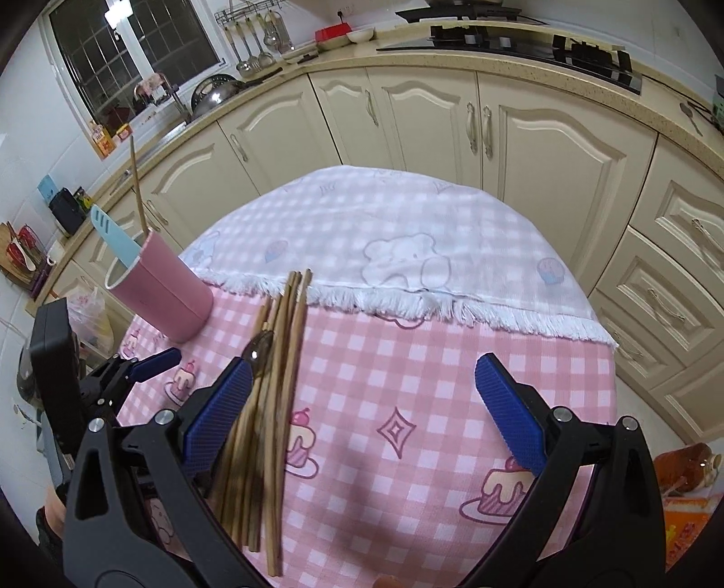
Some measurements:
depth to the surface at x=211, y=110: 86.8cm
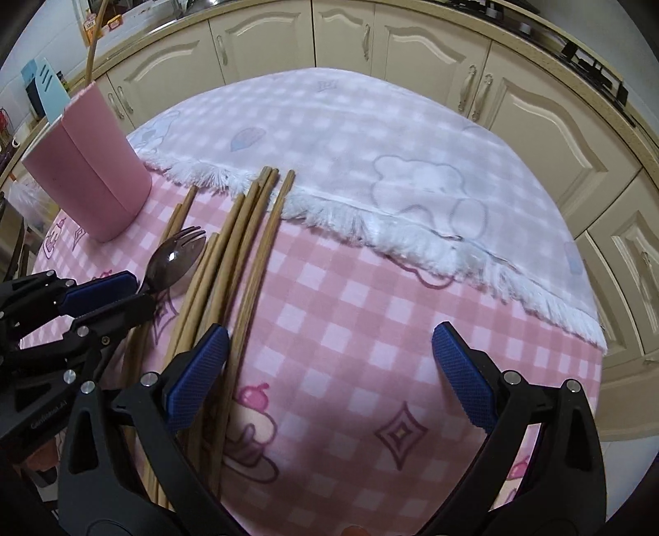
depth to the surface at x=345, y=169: 16.4cm
